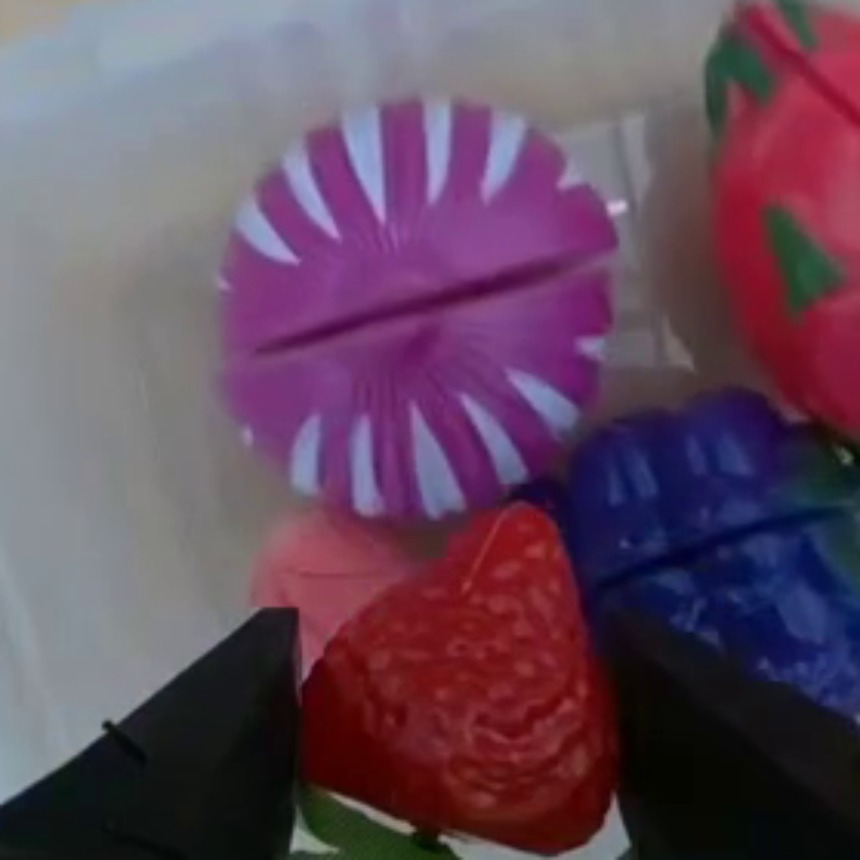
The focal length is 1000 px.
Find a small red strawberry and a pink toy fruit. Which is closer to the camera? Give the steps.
Small red strawberry: pixel (454, 698), depth ≈ 8.7 cm
Pink toy fruit: pixel (414, 285), depth ≈ 11.8 cm
Comparison: 8.7 < 11.8
Closer: small red strawberry
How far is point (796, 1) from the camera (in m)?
0.121
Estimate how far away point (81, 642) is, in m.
0.177
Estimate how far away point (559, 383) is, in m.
0.123
